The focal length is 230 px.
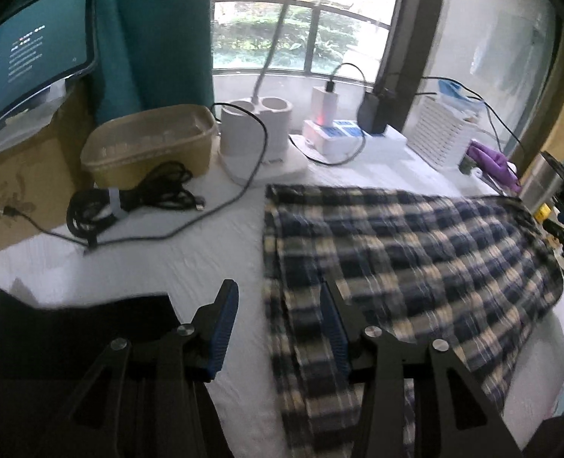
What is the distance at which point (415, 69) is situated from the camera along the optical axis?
31.7 cm

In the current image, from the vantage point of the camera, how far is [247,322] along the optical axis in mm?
161

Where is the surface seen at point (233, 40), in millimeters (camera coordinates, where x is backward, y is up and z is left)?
(-1287, 1411, 356)

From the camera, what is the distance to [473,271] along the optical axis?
192 millimetres

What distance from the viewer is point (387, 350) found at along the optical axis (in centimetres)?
6.6

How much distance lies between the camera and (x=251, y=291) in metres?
0.178

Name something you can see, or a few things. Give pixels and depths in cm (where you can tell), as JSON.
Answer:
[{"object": "pants", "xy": [402, 254], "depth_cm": 20.2}, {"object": "cables", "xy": [129, 201]}]

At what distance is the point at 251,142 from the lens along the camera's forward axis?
25.0 cm

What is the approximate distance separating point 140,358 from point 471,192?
0.503 metres

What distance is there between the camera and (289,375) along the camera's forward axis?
13.4cm

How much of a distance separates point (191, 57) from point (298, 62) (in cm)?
182.8

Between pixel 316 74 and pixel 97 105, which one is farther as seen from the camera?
pixel 316 74

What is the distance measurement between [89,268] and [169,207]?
0.104m

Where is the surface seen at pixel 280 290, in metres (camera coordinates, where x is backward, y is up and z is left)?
(-0.174, -0.047, 0.001)

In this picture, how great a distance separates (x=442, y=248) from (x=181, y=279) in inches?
10.25

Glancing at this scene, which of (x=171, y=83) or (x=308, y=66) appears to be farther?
(x=308, y=66)

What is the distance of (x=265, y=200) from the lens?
9.67 inches

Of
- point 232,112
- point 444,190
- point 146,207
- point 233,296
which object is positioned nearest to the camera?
point 233,296
